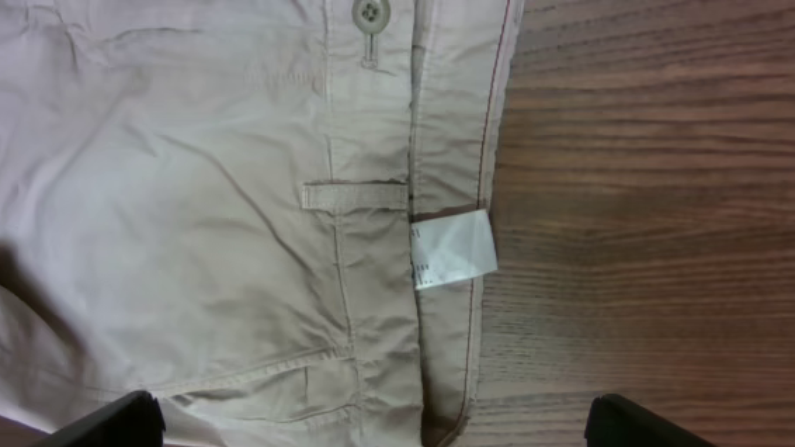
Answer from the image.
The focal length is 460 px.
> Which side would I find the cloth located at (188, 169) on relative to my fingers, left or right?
Left.
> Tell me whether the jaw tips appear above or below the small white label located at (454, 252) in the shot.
Below.
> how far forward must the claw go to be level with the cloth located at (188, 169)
18.8 cm.
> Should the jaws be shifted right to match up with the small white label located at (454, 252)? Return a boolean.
True
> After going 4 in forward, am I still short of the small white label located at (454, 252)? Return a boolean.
True
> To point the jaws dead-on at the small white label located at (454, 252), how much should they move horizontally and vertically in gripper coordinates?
4.2 cm right, 3.1 cm down.
